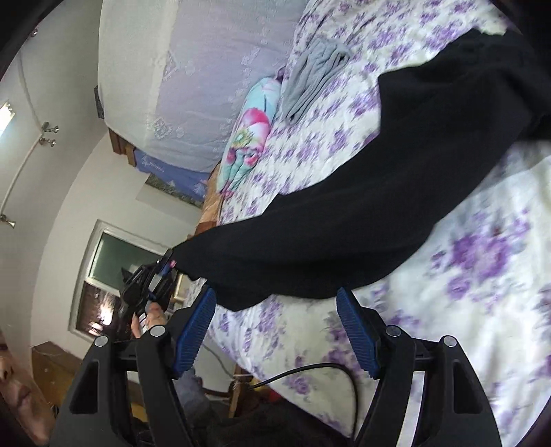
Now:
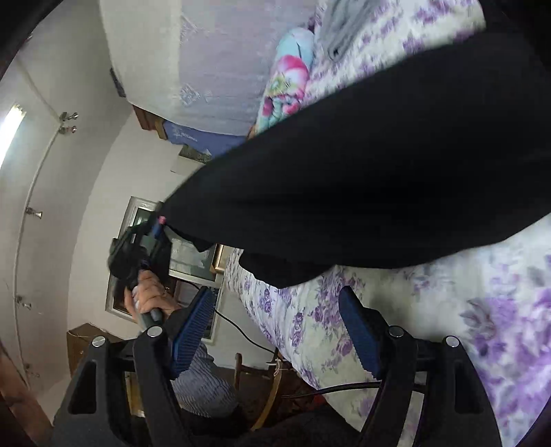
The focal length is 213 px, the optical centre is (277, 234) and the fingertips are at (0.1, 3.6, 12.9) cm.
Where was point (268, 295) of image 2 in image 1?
[226, 318]
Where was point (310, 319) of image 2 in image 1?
[255, 331]
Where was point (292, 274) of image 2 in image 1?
[248, 298]
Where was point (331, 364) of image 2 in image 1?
[268, 356]
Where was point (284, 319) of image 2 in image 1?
[239, 335]
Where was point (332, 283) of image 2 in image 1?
[269, 306]
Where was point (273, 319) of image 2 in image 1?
[230, 336]
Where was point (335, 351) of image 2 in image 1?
[269, 346]
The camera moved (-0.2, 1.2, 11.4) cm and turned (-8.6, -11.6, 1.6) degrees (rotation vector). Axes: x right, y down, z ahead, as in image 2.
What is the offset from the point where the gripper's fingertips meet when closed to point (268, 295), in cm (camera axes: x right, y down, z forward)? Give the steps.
Match in image 1: (226, 318)
Lens distortion: too large to triangulate
Depth by eye ≈ 38.2 cm
Right of the camera ≈ -1.6 cm
Down from the camera ≈ 11.3 cm
From the fingertips = (right, down, depth) - fingertips = (-1.6, 11.3, 38.2) - (0.1, 3.6, 12.9) = (-1.7, 7.7, 25.3) cm
Between the fingers? no
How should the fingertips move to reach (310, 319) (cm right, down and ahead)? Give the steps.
Match in image 1: (255, 331)
Lens distortion: too large to triangulate
Depth by eye ≈ 22.2 cm
Right of the camera ≈ 3.7 cm
Down from the camera ≈ 9.4 cm
From the fingertips = (right, down, depth) - fingertips = (3.7, 9.4, 22.2) - (0.1, 3.6, 12.9) = (3.6, 5.8, 9.3) cm
Between the fingers? no
